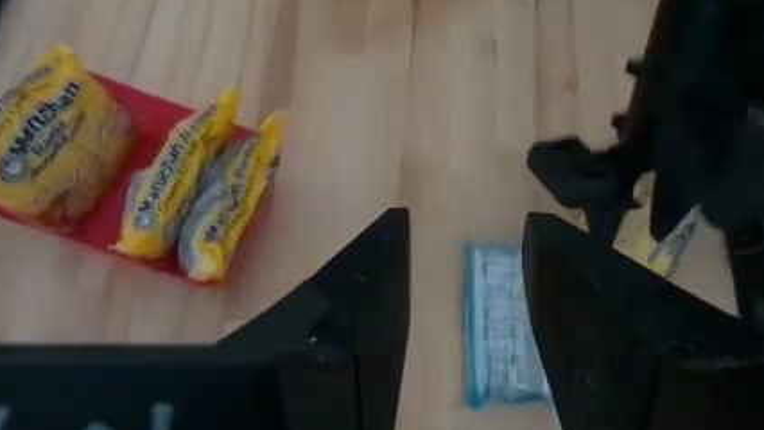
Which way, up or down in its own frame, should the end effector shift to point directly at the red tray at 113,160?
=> Down
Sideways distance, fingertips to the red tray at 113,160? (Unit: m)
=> Left: 0.254 meters
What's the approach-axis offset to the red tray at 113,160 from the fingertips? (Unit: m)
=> 0.325 meters
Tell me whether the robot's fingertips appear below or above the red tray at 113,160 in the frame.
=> Below
